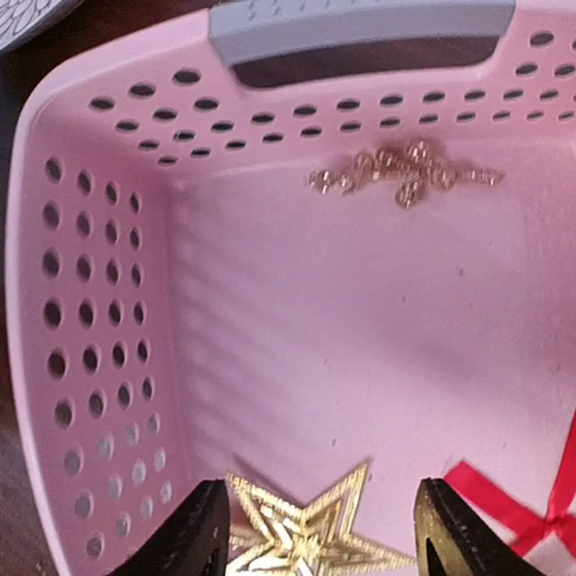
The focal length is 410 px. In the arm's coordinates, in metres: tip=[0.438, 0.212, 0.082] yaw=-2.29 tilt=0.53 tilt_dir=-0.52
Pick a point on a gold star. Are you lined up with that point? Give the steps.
Gold star: pixel (289, 540)
Spot straight below the gripper: (341, 437)
Error right in the picture ≈ -0.023 m
Error up in the picture ≈ -0.049 m
Picture right, in the arm's axes = (cos(yaw), sin(yaw)) = (cos(-2.29), sin(-2.29)) = (-0.659, -0.752)
Picture up, in the arm's axes = (-sin(yaw), cos(yaw)) = (0.752, -0.659)
Move = error right * picture right + error up * picture up = -0.023 * (-0.659, -0.752) + (-0.049) * (0.752, -0.659) = (-0.022, 0.050) m
Goal = tip + move = (0.438, 0.212) + (-0.022, 0.050) = (0.416, 0.262) m
Distance to move = sqrt((-0.022)^2 + 0.050^2) = 0.055 m
Lined up (within 0.02 m)? 0.055 >= 0.02, so no
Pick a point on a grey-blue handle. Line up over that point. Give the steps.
Grey-blue handle: pixel (257, 29)
Spot straight below the gripper: (341, 437)
Error right in the picture ≈ -0.011 m
Error up in the picture ≈ 0.118 m
Picture right, in the arm's axes = (cos(yaw), sin(yaw)) = (cos(-2.29), sin(-2.29)) = (-0.659, -0.752)
Picture up, in the arm's axes = (-sin(yaw), cos(yaw)) = (0.752, -0.659)
Move = error right * picture right + error up * picture up = -0.011 * (-0.659, -0.752) + 0.118 * (0.752, -0.659) = (0.096, -0.069) m
Goal = tip + move = (0.438, 0.212) + (0.096, -0.069) = (0.534, 0.143) m
Distance to move = sqrt(0.096^2 + (-0.069)^2) = 0.118 m
Lined up before moving (within 0.02 m)? 0.118 >= 0.02, so no
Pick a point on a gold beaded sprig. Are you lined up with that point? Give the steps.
Gold beaded sprig: pixel (423, 171)
Spot straight below the gripper: (341, 437)
Error right in the picture ≈ 0.037 m
Error up in the picture ≈ 0.107 m
Picture right, in the arm's axes = (cos(yaw), sin(yaw)) = (cos(-2.29), sin(-2.29)) = (-0.659, -0.752)
Picture up, in the arm's axes = (-sin(yaw), cos(yaw)) = (0.752, -0.659)
Move = error right * picture right + error up * picture up = 0.037 * (-0.659, -0.752) + 0.107 * (0.752, -0.659) = (0.056, -0.098) m
Goal = tip + move = (0.438, 0.212) + (0.056, -0.098) = (0.494, 0.114) m
Distance to move = sqrt(0.056^2 + (-0.098)^2) = 0.113 m
Lined up (within 0.02 m)? 0.113 >= 0.02, so no
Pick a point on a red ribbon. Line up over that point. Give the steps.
Red ribbon: pixel (532, 528)
Spot straight below the gripper: (341, 437)
Error right in the picture ≈ 0.085 m
Error up in the picture ≈ -0.050 m
Picture right, in the arm's axes = (cos(yaw), sin(yaw)) = (cos(-2.29), sin(-2.29)) = (-0.659, -0.752)
Picture up, in the arm's axes = (-sin(yaw), cos(yaw)) = (0.752, -0.659)
Move = error right * picture right + error up * picture up = 0.085 * (-0.659, -0.752) + (-0.050) * (0.752, -0.659) = (-0.094, -0.031) m
Goal = tip + move = (0.438, 0.212) + (-0.094, -0.031) = (0.344, 0.181) m
Distance to move = sqrt((-0.094)^2 + (-0.031)^2) = 0.099 m
Lined up before moving (within 0.02 m)? 0.099 >= 0.02, so no
